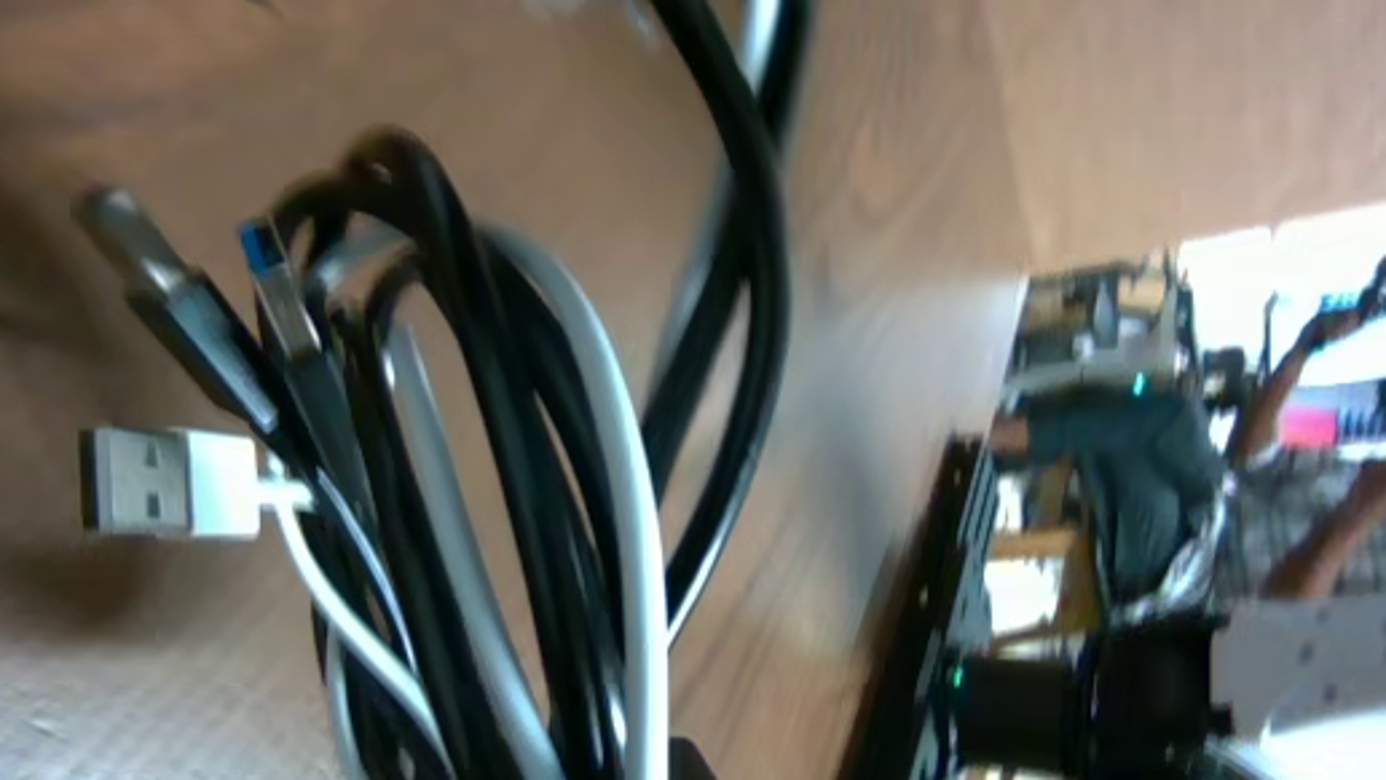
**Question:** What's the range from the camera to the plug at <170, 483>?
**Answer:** around 12.5 centimeters

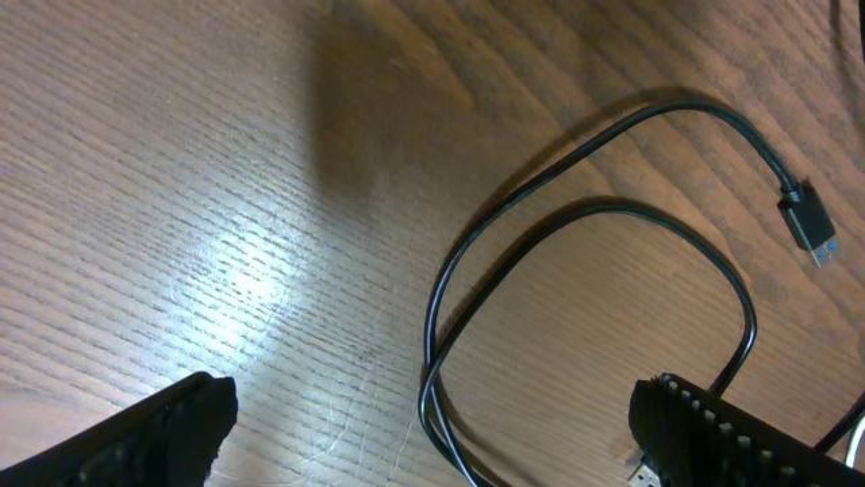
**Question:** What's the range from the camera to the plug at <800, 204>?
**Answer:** around 19.5 centimeters

